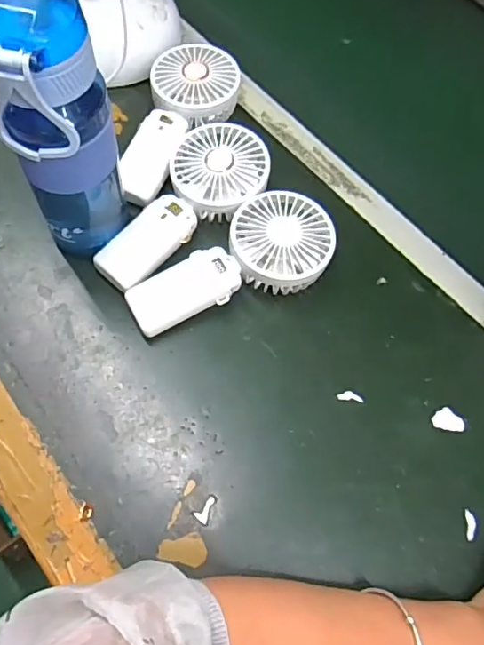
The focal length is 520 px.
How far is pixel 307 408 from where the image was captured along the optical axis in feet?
1.406

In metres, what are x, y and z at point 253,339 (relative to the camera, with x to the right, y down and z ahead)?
(0.009, 0.015, 0.446)

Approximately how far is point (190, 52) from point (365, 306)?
31.0 centimetres

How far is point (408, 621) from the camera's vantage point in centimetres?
33.6

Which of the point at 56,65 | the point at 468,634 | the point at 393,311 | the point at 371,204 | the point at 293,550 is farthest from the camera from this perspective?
the point at 371,204

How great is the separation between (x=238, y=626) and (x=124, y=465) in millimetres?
140

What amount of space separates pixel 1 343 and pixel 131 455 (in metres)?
0.149

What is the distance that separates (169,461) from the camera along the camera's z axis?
0.396 meters

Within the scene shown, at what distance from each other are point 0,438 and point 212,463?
167mm

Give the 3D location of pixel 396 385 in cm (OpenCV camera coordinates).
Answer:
(12.6, 5.2, 44.3)

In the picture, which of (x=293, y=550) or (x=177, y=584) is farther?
(x=293, y=550)

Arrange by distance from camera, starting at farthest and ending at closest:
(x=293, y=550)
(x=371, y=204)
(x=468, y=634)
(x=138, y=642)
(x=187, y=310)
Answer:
(x=371, y=204), (x=187, y=310), (x=293, y=550), (x=468, y=634), (x=138, y=642)

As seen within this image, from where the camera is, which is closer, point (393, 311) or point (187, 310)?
point (187, 310)

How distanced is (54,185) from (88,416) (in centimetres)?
18.2

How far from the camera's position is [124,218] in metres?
0.464

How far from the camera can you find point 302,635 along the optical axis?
31.6cm

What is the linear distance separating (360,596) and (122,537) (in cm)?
16.7

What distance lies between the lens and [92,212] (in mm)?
422

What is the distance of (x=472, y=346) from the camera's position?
0.462 metres

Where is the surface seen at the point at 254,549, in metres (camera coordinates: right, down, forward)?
(0.008, 0.166, 0.382)

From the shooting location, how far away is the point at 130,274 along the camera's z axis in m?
0.433

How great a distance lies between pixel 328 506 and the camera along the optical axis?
39.9 centimetres
